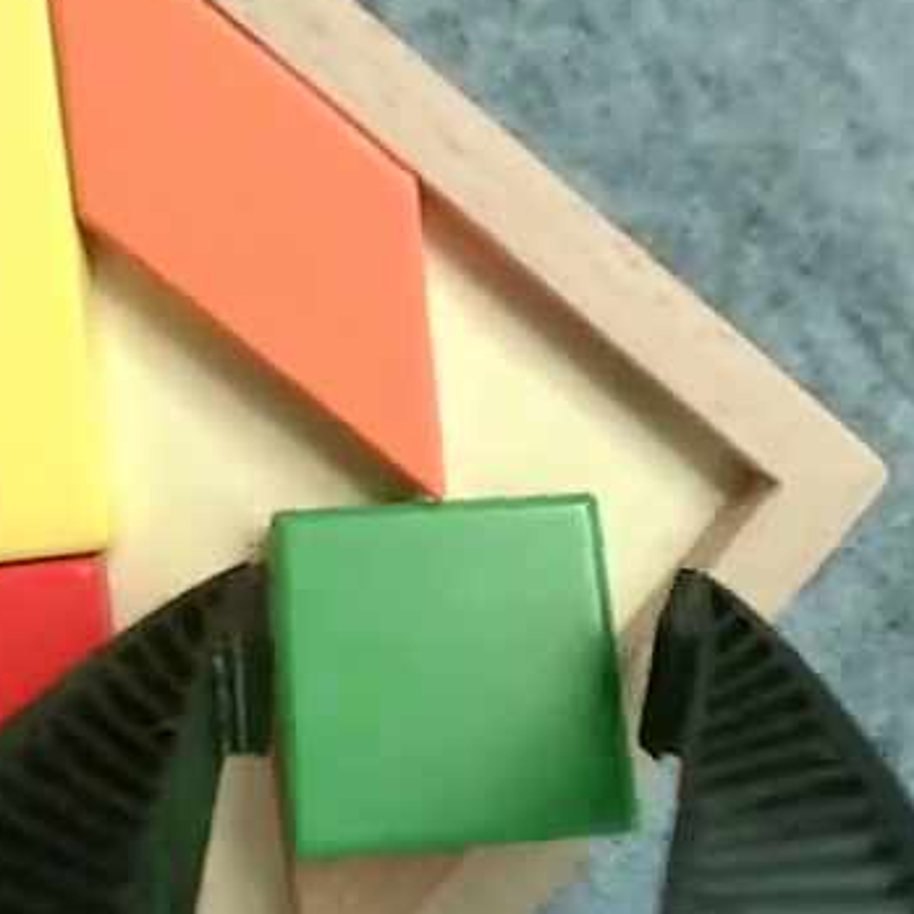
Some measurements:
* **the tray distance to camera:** 12.8 cm
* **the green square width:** 3.5 cm
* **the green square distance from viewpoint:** 11.9 cm
